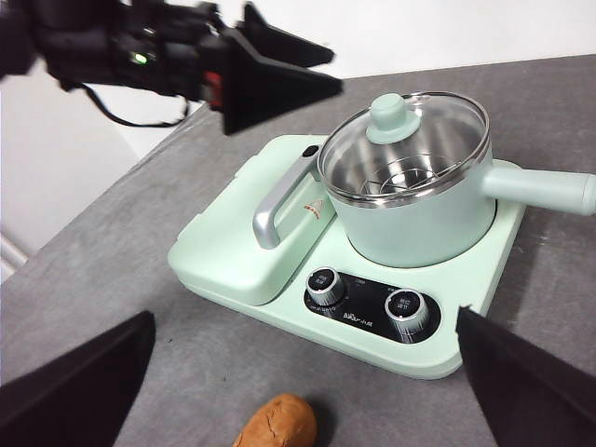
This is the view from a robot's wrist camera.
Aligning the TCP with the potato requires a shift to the left.
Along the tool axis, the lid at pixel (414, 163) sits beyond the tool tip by 309 mm.
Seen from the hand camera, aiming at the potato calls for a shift down.
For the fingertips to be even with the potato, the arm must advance 156 mm.
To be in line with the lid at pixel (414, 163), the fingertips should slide 109 mm to the right.
